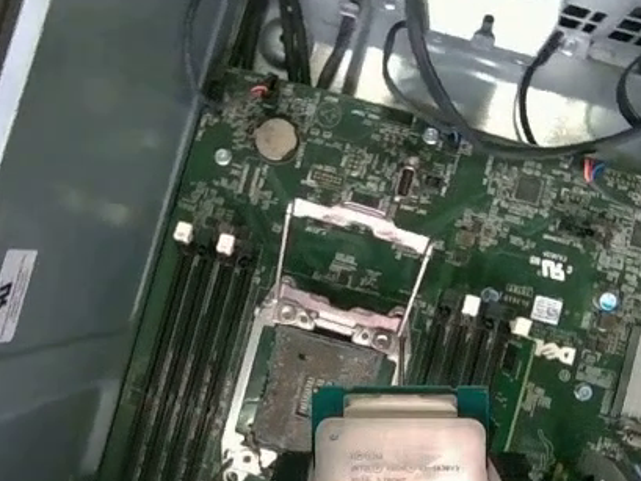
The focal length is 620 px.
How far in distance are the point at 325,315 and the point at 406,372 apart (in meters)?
0.05

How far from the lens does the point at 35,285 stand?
8.31 inches

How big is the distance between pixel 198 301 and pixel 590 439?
0.640ft

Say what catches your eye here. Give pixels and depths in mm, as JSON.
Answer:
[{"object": "socket", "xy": [289, 373], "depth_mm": 292}, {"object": "green board", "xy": [621, 246], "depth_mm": 284}]

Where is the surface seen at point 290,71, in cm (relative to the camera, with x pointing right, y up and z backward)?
(-1.5, 8.5, -31.3)

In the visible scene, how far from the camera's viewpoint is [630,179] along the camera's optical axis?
0.28 meters

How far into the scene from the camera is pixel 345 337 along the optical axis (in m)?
0.29

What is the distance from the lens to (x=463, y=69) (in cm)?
31.0

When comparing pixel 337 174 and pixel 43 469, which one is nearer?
pixel 43 469

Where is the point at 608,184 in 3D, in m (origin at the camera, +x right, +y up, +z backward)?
(0.137, 0.027, -0.286)

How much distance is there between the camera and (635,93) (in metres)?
0.30

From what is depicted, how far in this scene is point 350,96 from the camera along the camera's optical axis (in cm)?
31.5

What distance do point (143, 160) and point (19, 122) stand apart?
0.334ft

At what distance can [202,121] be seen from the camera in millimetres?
308

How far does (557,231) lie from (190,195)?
17.7 centimetres

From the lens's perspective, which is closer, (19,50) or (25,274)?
(19,50)

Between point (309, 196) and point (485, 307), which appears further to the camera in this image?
point (309, 196)

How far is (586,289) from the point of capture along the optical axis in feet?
0.94
